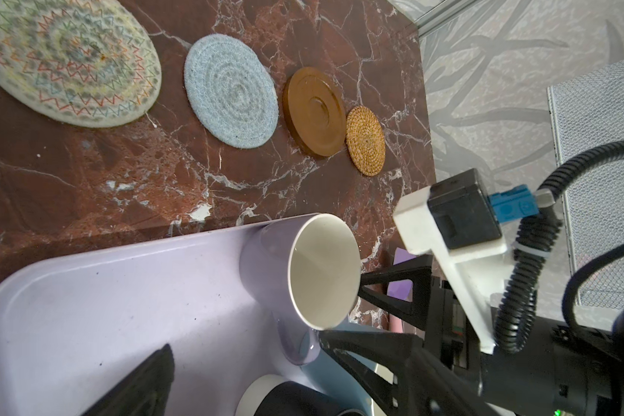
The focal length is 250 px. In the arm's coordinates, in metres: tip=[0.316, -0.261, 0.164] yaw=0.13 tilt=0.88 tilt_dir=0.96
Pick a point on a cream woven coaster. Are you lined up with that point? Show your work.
Cream woven coaster: at (58, 57)
Where the gripper would land if lowered straight down: (173, 308)
Error right in the picture ≈ -0.086 m
Error up in the picture ≈ 0.167 m
Picture right, in the arm's axes = (cos(yaw), sin(yaw)) = (cos(0.13), sin(0.13)) = (0.992, 0.130)
Picture up, in the arm's axes = (-sin(yaw), cos(yaw)) = (-0.130, 0.992)
Move = error right · picture right + error up · picture up = -0.086 · (0.992, 0.130) + 0.167 · (-0.130, 0.992) = (-0.107, 0.154) m
Goal = tip + move = (0.316, -0.261) + (-0.107, 0.154) = (0.209, -0.107) m
Length of the move = √((-0.107)² + 0.154²) = 0.188 m
Lined up (within 0.02 m)? 0.188 ≥ 0.02, so no
